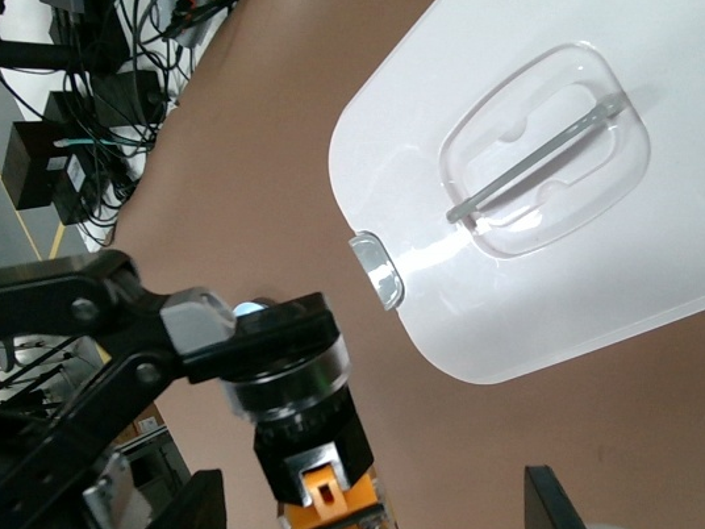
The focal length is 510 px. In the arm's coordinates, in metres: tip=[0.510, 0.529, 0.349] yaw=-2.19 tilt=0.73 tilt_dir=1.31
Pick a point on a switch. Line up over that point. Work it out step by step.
Switch: pixel (329, 490)
Going straight down, the gripper lands at: (374, 476)
Gap right in the picture ≈ 0.012 m (as if seen from straight overhead; perspective puts the point's pixel left of the landing spot)
Gap up in the picture ≈ 0.021 m (as if seen from straight overhead; perspective puts the point's pixel below the landing spot)
Picture right, in the arm's axes = (cos(yaw), sin(yaw)) = (cos(-2.19), sin(-2.19)) = (-0.580, -0.814)
Picture up, in the arm's axes = (-sin(yaw), cos(yaw)) = (0.814, -0.580)
Move = gap right × picture right + gap up × picture up = 0.012 × (-0.580, -0.814) + 0.021 × (0.814, -0.580) = (0.010, -0.022) m
New position = tip + move = (0.510, 0.529) + (0.010, -0.022) = (0.520, 0.507) m
Length of the move = √(0.010² + (-0.022)²) = 0.024 m
Lined up before the move (within 0.02 m)? 0.024 ≥ 0.02, so no
